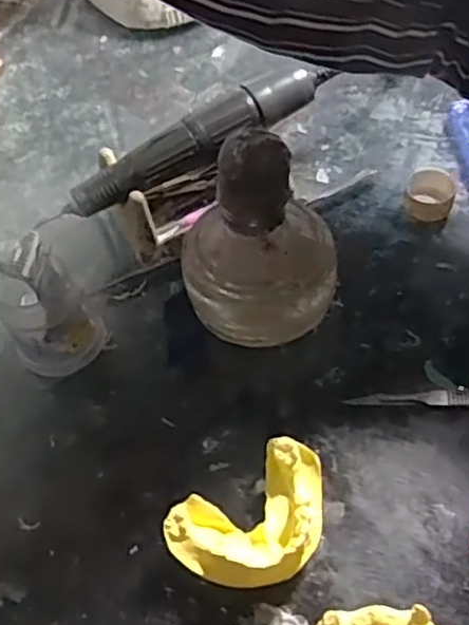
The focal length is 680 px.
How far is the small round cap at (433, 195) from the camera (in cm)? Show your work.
Edges: (430, 167), (430, 223)
Real size ≈ 3.3 cm
Apparent size = 223 - 167 = 56 px
Distance = focal length * real size / apparent size = 680 * 3.3 / 56 = 40.1 cm
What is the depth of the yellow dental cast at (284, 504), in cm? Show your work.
Edges: (162, 523), (323, 523)
Real size ≈ 6.7 cm
Apparent size = 323 - 162 = 161 px
Distance = focal length * real size / apparent size = 680 * 6.7 / 161 = 28.3 cm
